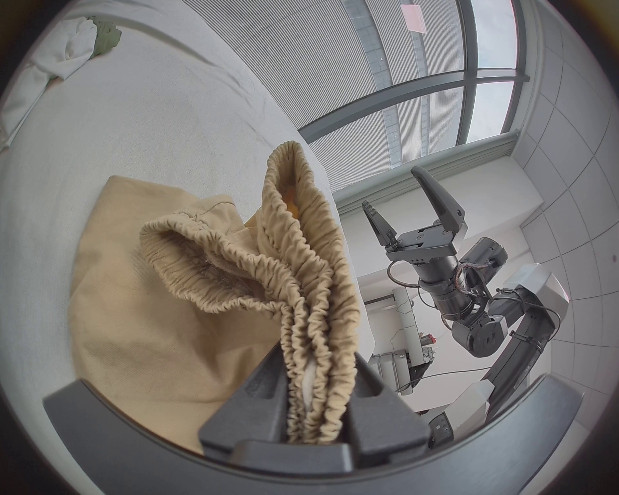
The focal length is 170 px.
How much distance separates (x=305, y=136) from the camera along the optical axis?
1.15 meters

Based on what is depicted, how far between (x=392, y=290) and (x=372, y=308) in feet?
1.18

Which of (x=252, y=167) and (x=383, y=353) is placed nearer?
(x=252, y=167)

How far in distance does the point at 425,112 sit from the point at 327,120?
34.61 inches

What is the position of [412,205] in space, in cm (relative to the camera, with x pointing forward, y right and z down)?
(167.9, 115.6, -46.7)

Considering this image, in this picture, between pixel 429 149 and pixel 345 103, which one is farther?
pixel 429 149

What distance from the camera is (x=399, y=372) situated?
153.3 cm

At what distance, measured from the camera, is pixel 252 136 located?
392mm

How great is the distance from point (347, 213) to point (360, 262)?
1.937 feet

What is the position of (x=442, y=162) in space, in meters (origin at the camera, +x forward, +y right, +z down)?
(1.367, 1.407, -0.892)

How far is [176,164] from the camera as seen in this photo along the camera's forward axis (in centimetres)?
17.6

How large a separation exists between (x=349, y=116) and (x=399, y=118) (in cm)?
46.4

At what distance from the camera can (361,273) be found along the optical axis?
1780mm

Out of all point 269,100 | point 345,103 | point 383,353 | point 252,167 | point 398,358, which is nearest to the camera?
point 252,167

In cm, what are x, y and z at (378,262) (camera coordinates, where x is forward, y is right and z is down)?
(173.1, 74.6, 16.4)

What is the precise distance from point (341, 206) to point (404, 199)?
2.446 feet

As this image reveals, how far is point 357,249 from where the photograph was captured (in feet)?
6.04

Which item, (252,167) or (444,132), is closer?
(252,167)

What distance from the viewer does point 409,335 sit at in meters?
1.70

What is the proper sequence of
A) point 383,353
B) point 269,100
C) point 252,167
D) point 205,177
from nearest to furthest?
1. point 205,177
2. point 252,167
3. point 269,100
4. point 383,353

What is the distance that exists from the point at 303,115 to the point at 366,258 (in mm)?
1491

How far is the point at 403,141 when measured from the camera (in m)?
1.27

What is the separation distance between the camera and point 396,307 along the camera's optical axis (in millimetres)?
2007
